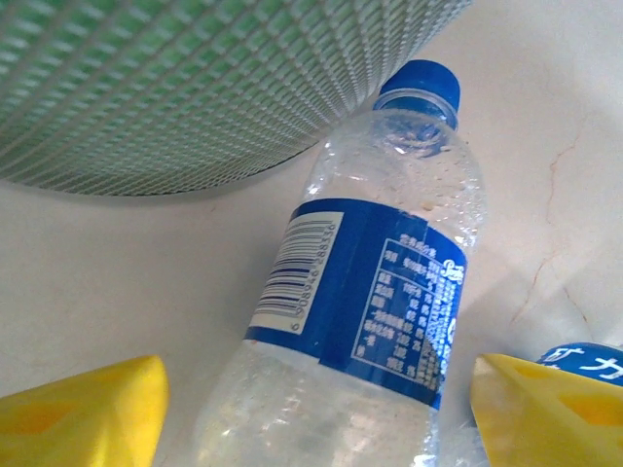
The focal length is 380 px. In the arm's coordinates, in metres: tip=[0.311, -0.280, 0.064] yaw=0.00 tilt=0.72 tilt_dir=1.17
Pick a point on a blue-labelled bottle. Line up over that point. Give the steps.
Blue-labelled bottle: pixel (380, 292)
Spot straight below the gripper: (318, 375)
Offset right in the picture ~ 0.011 m
Offset up in the picture ~ 0.019 m
Picture right, in the arm's axes = (cos(yaw), sin(yaw)) = (cos(0.00), sin(0.00)) = (1.000, 0.000)
Picture up, in the arm's axes = (-sin(yaw), cos(yaw)) = (0.000, 1.000)
Move = offset right * picture right + offset up * picture up = 0.011 * (1.000, 0.000) + 0.019 * (0.000, 1.000) = (0.011, 0.019) m
New position = tip + move = (0.311, -0.280) + (0.011, 0.019) = (0.322, -0.261) m
Length of the move = sqrt(0.011**2 + 0.019**2) = 0.022 m
Already lined up (within 0.02 m)? 0.022 >= 0.02, so no
